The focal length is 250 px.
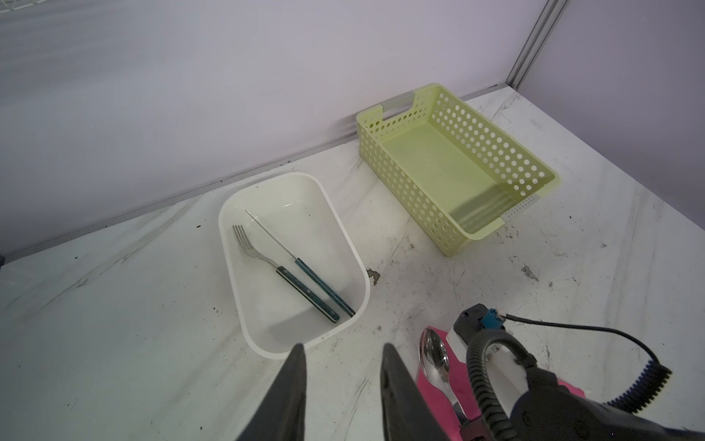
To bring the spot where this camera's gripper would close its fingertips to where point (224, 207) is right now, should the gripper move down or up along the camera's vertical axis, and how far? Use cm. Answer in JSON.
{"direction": "up", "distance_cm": 6.5}

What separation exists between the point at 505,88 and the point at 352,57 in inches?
18.30

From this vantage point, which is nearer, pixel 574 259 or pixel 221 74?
pixel 221 74

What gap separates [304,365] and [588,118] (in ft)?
2.65

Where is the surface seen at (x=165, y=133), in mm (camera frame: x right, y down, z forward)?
(-292, -126, 401)

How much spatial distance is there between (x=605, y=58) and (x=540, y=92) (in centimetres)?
13.6

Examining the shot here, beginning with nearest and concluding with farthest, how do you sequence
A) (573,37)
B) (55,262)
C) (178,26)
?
(178,26) → (55,262) → (573,37)

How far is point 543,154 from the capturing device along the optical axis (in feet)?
1.76

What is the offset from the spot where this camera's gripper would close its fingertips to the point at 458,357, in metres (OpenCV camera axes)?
(0.113, 0.080, 0.152)

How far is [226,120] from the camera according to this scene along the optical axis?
0.43 meters

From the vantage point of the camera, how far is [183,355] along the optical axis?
0.33 m

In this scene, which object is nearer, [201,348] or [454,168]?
[201,348]

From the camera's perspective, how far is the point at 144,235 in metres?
0.43

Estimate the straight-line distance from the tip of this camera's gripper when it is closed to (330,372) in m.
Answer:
0.27

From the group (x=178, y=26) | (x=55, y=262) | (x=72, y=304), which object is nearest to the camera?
(x=178, y=26)

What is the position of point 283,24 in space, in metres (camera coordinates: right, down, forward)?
(-0.093, -0.265, 0.366)

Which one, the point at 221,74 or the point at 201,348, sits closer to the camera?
the point at 201,348

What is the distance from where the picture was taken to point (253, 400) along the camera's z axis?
12.17 inches

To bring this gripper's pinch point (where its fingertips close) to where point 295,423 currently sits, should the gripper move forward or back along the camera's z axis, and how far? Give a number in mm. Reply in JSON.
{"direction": "back", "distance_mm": 23}

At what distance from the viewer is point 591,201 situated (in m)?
0.47

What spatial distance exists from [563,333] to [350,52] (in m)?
0.53

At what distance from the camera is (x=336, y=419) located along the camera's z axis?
30.0 centimetres

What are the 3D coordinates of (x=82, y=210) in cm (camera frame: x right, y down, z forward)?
(-45.5, -1.1, 42.7)

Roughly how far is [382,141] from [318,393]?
0.44m

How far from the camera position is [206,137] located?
43.7cm

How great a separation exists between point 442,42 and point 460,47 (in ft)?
0.20

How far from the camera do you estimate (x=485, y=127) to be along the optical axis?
0.47m
